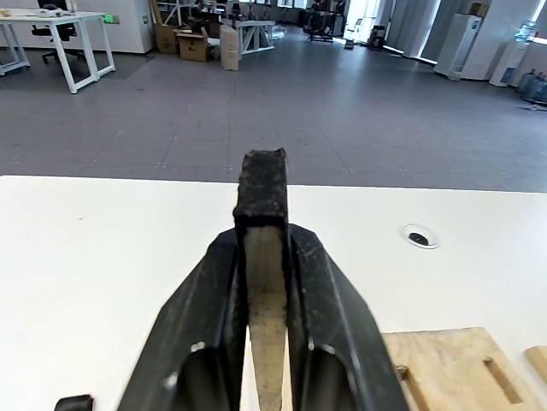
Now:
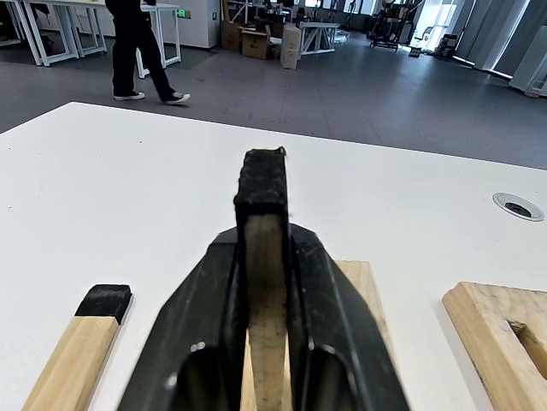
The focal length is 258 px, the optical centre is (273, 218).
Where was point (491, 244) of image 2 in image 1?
[396, 279]
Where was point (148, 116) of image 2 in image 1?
[88, 181]
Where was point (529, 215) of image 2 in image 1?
[427, 243]
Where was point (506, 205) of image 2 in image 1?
[410, 235]
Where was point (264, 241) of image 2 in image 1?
moved
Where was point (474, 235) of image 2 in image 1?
[384, 272]
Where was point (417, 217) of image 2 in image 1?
[341, 263]
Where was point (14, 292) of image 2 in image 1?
out of view
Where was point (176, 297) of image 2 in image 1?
on the gripper
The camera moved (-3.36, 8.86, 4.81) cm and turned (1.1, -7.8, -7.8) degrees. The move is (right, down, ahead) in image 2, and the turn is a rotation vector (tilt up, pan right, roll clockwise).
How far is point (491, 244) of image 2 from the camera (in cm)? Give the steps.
Match in image 1: (396, 279)
Lens distortion: small
Corrected for the turn = (396, 279) rotated by (-1.1, 7.8, 7.8) degrees = (432, 309)
Shift in y = 309 - 244 = 65 px
Pixels from centre = 309 - 218 = 91 px
Depth = (focal length × move down - pixels from centre × move ahead) / shift = (258 × 8.86 - 91 × 4.81) / 65 = (2285.88 - 437.71) / 65 = 1848.17 / 65 = 28.4 cm
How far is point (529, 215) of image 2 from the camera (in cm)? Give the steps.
Match in image 1: (427, 243)
Lens distortion: small
Corrected for the turn = (427, 243) rotated by (-1.1, 7.8, 7.8) degrees = (474, 276)
Shift in y = 276 - 215 = 61 px
Pixels from centre = 276 - 218 = 58 px
Depth = (focal length × move down - pixels from centre × move ahead) / shift = (258 × 8.86 - 58 × 4.81) / 61 = (2285.88 - 278.98) / 61 = 2006.9 / 61 = 32.9 cm
